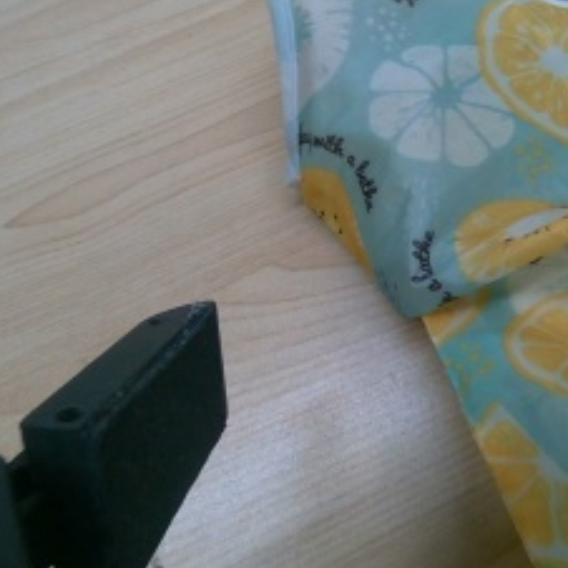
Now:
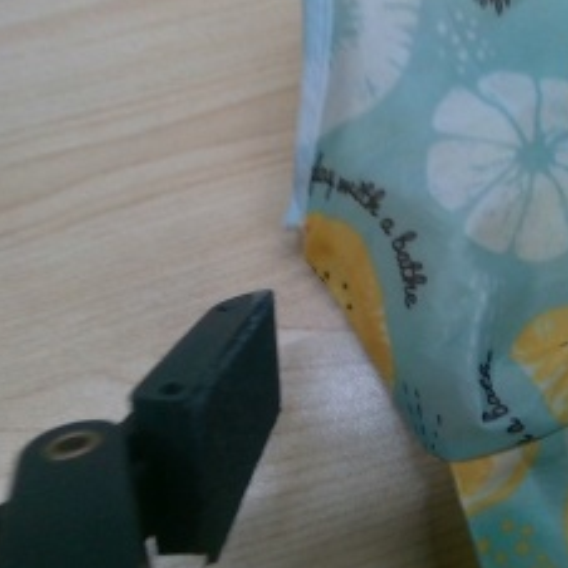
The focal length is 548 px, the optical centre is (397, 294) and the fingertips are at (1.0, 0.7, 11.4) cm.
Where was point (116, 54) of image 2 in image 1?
[143, 89]
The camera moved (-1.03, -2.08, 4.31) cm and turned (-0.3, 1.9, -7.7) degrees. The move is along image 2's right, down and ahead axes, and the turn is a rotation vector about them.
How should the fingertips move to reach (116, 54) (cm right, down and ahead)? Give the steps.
In image 1: (143, 89)
Lens distortion: small
Without the rotation = (143, 89) rotated by (0.3, -1.9, 7.7) degrees = (151, 49)
Disparity in x = 151 - 116 = 35 px
Pixels from centre = 151 - 397 = -246 px
Depth = (focal length * move right - pixels from centre * move ahead) / disparity = (548 * (-1.03) - (-246) * 4.31) / 35 = (-564.44 - (-1060.26)) / 35 = 495.82 / 35 = 14.2 cm
Right of the camera = (x - centre x) * depth / focal length = (116 - 397) * 14.2 / 548 = -7.3 cm
Down from the camera = (y - centre y) * depth / focal length = (54 - 294) * 14.2 / 548 = -6.2 cm
Offset = (right, down, depth) - fingertips = (-7.3, -6.2, 14.2) - (1.0, 0.7, 11.4) = (-8.3, -6.9, 2.8) cm
Between the fingers? no
